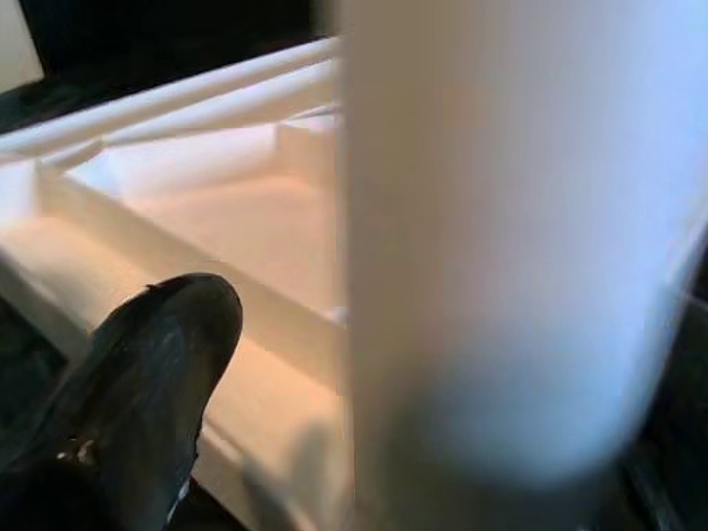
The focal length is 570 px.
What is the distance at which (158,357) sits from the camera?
0.072 metres

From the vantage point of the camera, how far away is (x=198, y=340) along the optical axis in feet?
0.272

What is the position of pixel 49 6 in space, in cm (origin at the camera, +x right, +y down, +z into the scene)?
(-46.9, -39.9, 84.3)

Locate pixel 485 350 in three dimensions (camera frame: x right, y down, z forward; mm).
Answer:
(14, 9, 61)

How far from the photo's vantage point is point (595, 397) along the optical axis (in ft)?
0.210

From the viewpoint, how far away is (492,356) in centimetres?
6.2

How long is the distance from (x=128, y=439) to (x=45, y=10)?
38.76 inches

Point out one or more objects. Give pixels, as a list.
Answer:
- leg [509,184]

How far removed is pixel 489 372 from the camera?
62 millimetres

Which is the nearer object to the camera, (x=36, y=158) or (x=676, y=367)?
(x=676, y=367)

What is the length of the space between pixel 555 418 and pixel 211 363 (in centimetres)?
5.1

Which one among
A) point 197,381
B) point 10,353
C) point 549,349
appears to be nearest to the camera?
point 549,349

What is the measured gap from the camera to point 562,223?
5.7cm

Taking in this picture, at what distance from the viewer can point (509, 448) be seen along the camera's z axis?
0.216 feet

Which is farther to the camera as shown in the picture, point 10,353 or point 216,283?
point 10,353

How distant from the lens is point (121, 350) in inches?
2.68

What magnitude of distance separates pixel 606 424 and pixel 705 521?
15mm
